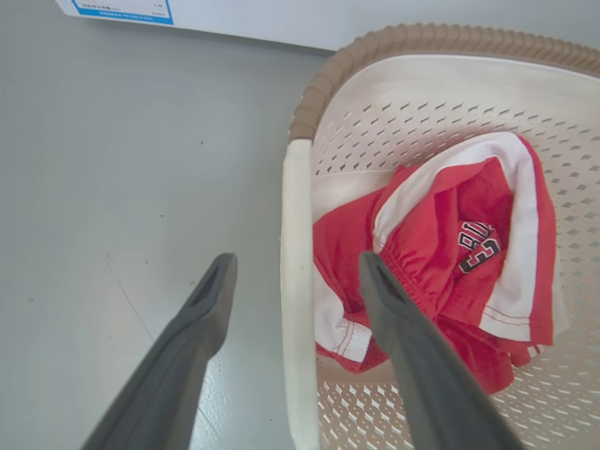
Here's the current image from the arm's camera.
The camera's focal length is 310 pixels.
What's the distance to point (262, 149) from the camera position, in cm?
26
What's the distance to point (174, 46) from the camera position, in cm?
25
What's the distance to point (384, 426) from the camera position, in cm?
20
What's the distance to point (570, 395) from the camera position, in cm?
22
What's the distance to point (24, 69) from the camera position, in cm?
23
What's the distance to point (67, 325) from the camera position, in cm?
23
